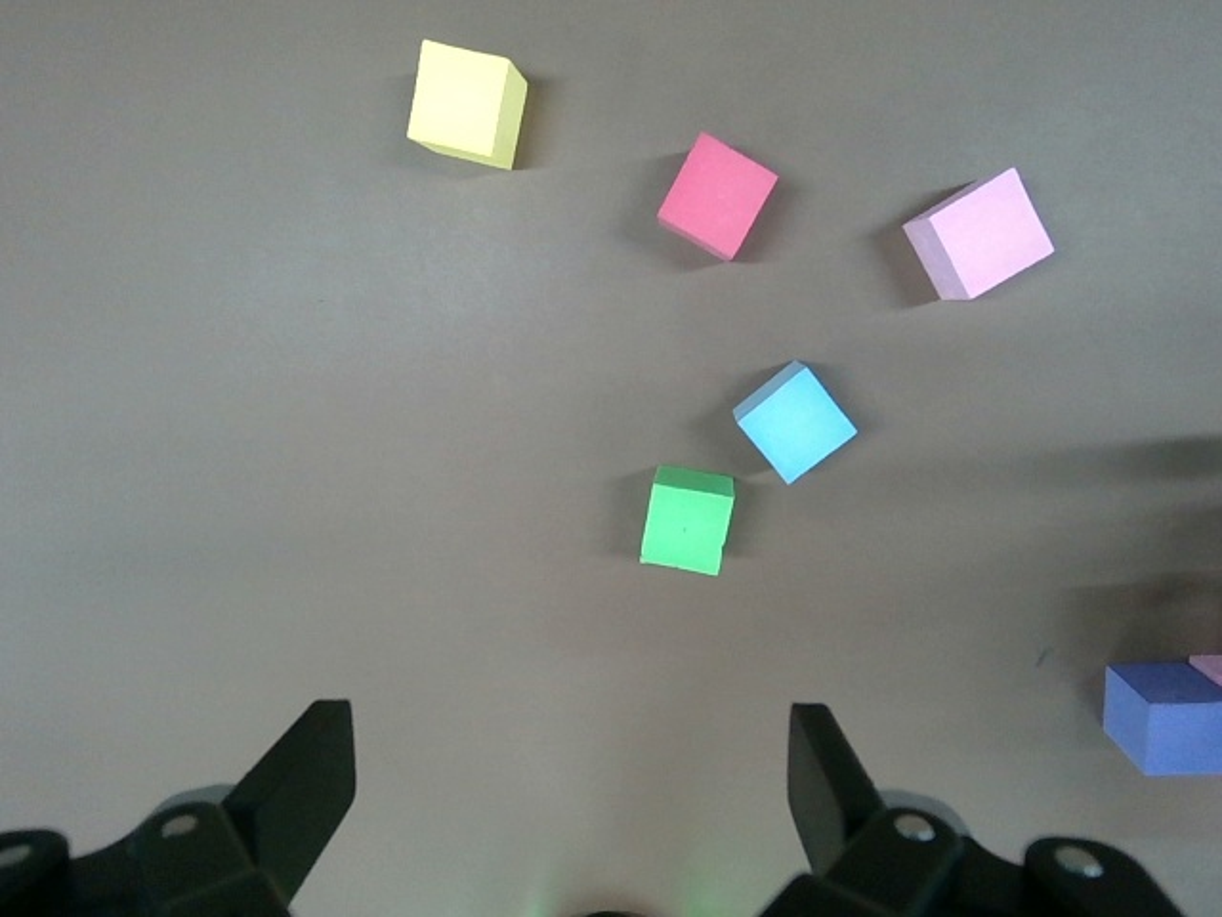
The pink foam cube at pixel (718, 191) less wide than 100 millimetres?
Yes

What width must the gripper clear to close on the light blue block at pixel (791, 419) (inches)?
Probably around 2.3 inches.

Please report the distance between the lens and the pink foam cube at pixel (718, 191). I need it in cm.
49.0 centimetres or so.

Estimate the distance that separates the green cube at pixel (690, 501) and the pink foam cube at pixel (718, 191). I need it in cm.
The distance is about 21.3 centimetres.

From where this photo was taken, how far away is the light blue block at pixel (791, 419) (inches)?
I'd estimate 20.4 inches.

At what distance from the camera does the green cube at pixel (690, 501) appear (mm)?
Roughly 537 millimetres from the viewpoint.

